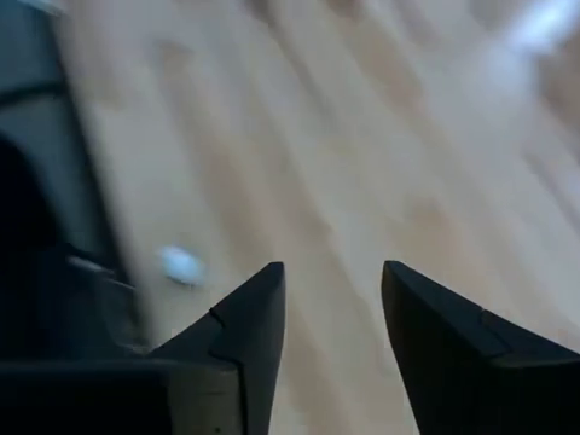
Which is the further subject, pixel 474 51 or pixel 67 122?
pixel 474 51

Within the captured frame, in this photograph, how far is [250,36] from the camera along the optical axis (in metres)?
0.36

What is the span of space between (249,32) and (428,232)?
239mm

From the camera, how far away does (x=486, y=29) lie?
14.50 inches

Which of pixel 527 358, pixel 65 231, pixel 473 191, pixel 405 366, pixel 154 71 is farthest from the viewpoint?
pixel 154 71

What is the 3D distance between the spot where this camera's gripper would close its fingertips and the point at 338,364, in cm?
16.9

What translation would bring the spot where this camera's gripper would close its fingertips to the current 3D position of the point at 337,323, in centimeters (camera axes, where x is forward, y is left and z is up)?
(15.8, -1.8, -5.4)

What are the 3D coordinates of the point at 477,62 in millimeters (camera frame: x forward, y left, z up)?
(353, -173, 143)

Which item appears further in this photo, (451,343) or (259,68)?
(259,68)

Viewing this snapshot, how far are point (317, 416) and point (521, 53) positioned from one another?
0.36 m

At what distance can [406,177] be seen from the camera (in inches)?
12.14

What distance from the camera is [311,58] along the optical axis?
35.0 cm

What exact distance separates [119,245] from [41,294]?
5.7cm

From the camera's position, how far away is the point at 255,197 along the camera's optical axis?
0.982ft

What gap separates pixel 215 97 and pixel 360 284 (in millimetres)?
194

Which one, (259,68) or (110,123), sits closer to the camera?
(110,123)

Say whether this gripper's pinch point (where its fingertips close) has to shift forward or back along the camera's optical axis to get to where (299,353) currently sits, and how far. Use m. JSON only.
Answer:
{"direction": "forward", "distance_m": 0.151}

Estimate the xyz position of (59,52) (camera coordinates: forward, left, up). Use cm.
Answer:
(34.6, 20.0, 14.3)

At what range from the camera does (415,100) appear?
336 mm

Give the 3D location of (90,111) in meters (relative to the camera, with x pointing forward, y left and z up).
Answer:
(0.324, 0.163, 0.086)

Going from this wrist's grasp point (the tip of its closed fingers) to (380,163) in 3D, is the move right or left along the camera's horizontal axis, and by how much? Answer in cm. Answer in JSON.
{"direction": "right", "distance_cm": 5.7}

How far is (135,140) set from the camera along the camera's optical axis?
0.32 m

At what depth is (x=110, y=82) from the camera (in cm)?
33.5

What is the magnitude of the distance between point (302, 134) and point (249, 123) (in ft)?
0.15

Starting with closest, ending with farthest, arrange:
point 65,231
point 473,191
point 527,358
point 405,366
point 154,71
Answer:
point 527,358, point 405,366, point 65,231, point 473,191, point 154,71

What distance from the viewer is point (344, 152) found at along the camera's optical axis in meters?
0.32

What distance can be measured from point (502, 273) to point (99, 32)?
0.39 metres
